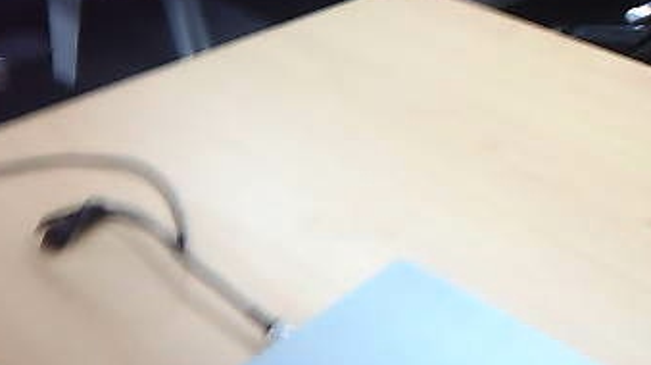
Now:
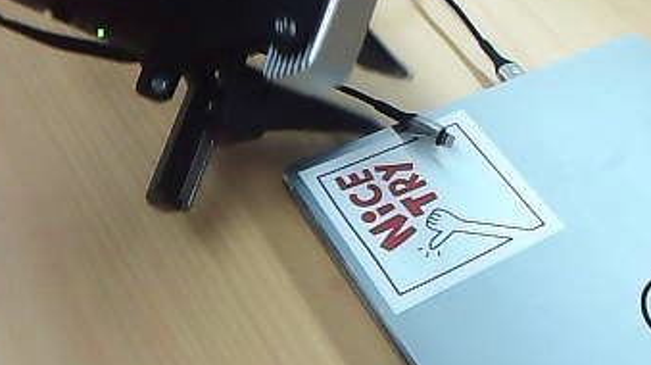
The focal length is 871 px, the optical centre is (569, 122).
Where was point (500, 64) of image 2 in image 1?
[268, 326]
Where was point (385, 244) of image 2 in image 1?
out of view
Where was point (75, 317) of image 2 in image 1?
out of view
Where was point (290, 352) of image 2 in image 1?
out of view
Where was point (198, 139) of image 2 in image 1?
out of view
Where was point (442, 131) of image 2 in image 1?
out of view
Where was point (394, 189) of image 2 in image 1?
out of view
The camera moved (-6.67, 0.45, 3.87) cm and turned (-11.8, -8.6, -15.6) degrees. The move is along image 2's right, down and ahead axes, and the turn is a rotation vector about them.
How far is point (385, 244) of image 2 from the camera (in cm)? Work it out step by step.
Same point in image 1: out of view, so can't triangulate
Depth ≈ 38.5 cm
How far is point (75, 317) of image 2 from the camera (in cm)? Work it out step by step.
Same point in image 1: out of view, so can't triangulate
Depth ≈ 35.8 cm
